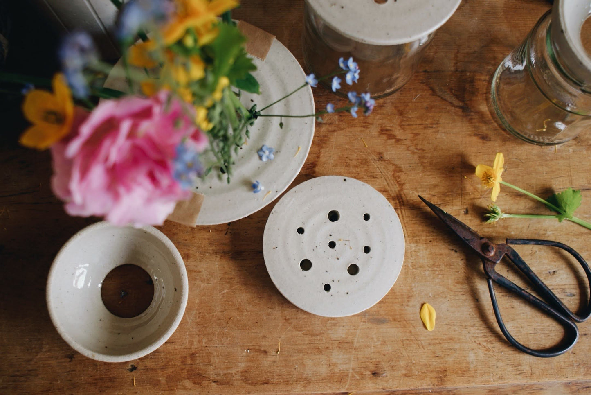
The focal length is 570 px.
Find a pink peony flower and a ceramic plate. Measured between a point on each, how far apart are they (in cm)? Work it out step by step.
Pink peony flower: pixel (126, 161), depth ≈ 26.8 cm
Ceramic plate: pixel (262, 134), depth ≈ 40.0 cm
Difference in the image plane ≈ 6.3 cm
Depth difference = 40.0 − 26.8 = 13.2 cm
Total distance = √(difference in the image plane² + depth difference²) = √(6.3² + 13.2²) = 14.6 cm
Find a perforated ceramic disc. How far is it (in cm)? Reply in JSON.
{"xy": [334, 247], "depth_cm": 42.8}
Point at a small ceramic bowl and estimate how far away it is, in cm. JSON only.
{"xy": [88, 301], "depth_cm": 41.8}
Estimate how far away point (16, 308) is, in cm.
42.6
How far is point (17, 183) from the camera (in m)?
0.44
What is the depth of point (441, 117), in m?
0.46
